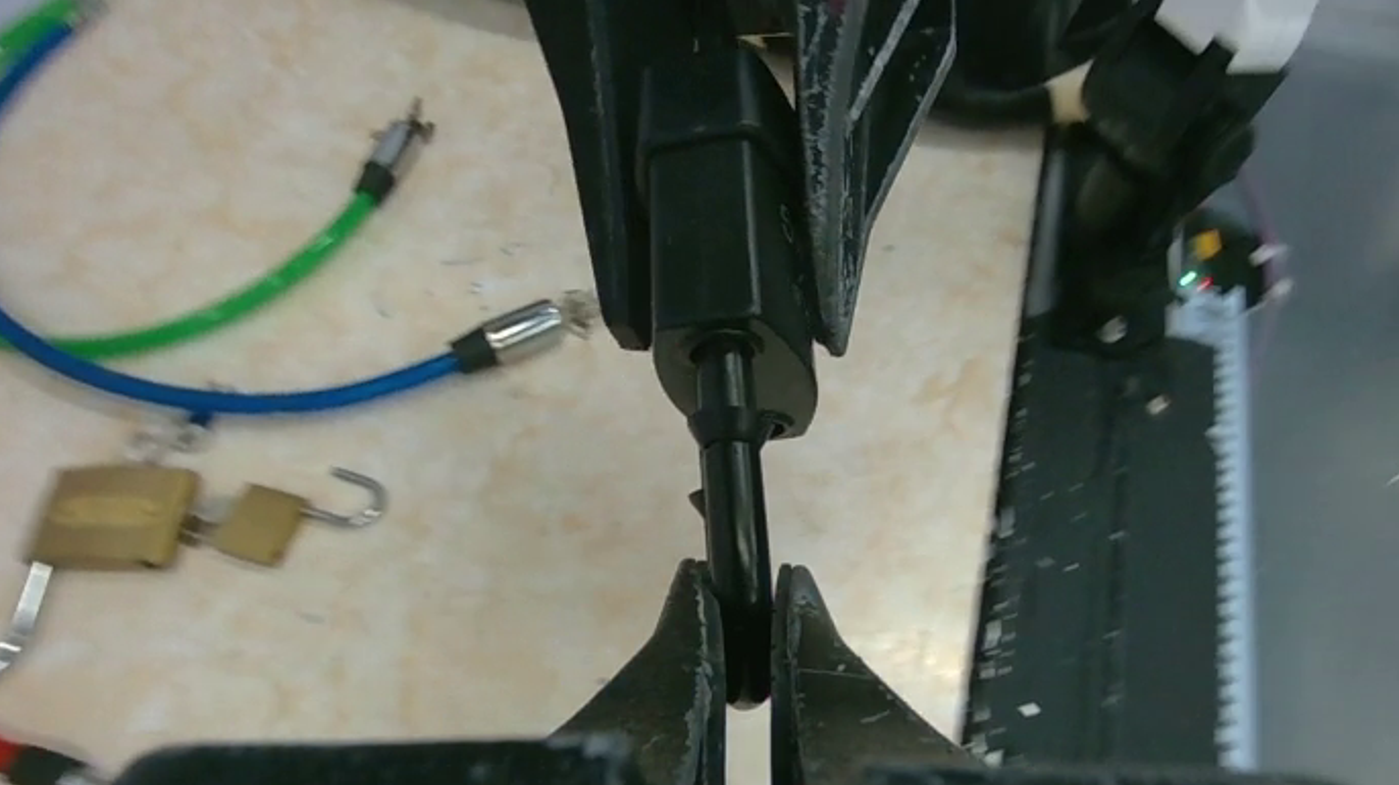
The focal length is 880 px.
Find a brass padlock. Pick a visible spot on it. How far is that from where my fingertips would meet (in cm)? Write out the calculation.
Where the fingertips would meet: at (754, 587), depth ≈ 14.9 cm
Brass padlock: at (113, 518), depth ≈ 41.9 cm
Forward = object depth - fingertip depth = 41.9 - 14.9 = 27.0 cm
Right of the fingertips ≈ -30.8 cm
Down from the fingertips ≈ 0.3 cm
Total distance = √(forward² + right² + down²) = √(27.0² + (-30.8)² + 0.3²) = 41.0 cm
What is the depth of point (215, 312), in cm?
49.0
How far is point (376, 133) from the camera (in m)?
0.571
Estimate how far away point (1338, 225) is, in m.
0.580
